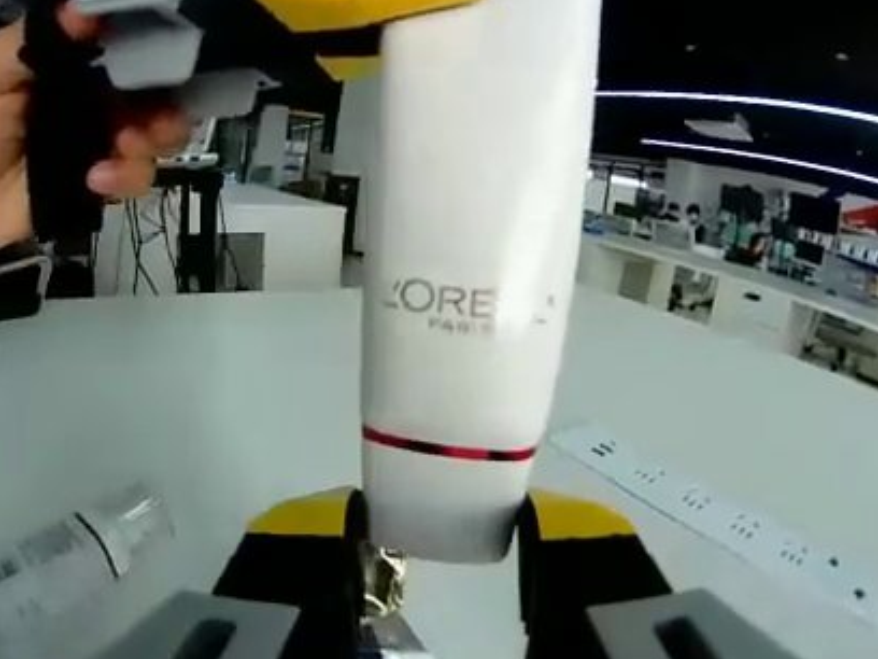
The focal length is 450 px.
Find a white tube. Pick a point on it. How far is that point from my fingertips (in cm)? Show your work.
Where the fingertips would meet: pixel (478, 483), depth ≈ 12.8 cm
White tube: pixel (489, 85), depth ≈ 7.9 cm
Ahead = object depth - fingertip depth = 7.9 - 12.8 = -4.9 cm
Right of the fingertips ≈ -0.2 cm
Down from the fingertips ≈ -9.6 cm
Straight-line distance = √(ahead² + right² + down²) = √((-4.9)² + (-0.2)² + (-9.6)²) = 10.8 cm
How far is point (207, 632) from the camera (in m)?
0.050
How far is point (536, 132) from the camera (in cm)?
8.0
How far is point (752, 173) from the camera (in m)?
4.318
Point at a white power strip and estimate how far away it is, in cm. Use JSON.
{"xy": [747, 533], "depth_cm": 21.3}
